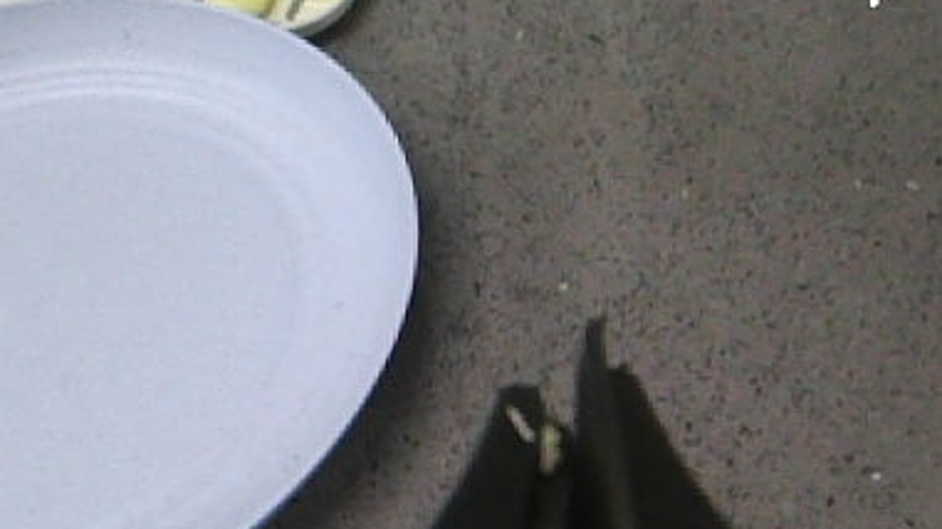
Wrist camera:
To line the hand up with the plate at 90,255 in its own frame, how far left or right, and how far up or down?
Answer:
Left by 14.4 cm, then down by 9.3 cm.
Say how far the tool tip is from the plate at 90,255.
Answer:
29.4 cm.
